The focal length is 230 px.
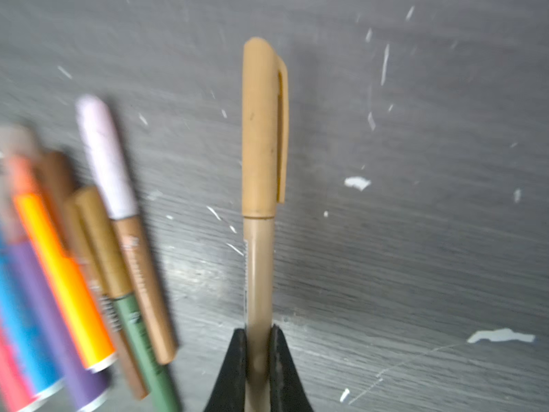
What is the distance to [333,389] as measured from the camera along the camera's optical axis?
0.447 ft

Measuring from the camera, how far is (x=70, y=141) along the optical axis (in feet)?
0.405

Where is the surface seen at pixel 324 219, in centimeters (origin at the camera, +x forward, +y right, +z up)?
(12.9, 2.7, -0.7)

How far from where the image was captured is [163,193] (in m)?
0.126

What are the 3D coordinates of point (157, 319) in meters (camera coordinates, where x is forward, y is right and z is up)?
(0.123, -0.065, -0.058)

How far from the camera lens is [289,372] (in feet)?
0.222

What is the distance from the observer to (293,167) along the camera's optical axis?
12.6 cm

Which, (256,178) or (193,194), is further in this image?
(193,194)

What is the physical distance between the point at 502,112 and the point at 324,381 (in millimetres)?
165

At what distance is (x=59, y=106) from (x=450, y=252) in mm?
228

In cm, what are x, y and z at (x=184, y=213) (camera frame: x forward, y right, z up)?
(12.7, -5.1, -0.4)

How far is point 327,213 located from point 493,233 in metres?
0.087

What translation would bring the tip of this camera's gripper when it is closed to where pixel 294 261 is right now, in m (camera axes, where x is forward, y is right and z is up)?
(0.037, 0.018, 0.022)

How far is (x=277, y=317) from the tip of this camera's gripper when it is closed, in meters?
0.041

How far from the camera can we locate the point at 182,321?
0.132 m

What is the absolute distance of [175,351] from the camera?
0.424 ft

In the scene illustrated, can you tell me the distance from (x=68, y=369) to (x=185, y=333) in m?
0.065

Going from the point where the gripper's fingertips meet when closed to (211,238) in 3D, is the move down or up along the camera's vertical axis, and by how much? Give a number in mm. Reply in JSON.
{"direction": "up", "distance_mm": 34}

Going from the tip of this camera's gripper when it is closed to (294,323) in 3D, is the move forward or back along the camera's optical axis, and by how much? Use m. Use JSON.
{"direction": "forward", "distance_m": 0.039}

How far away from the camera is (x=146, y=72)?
121 mm

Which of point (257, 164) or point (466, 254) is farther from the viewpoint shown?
point (466, 254)

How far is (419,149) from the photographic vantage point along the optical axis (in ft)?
0.414

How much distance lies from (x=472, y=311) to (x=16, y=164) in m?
0.256

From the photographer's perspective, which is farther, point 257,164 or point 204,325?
point 204,325

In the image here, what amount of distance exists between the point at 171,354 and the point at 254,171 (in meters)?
0.114
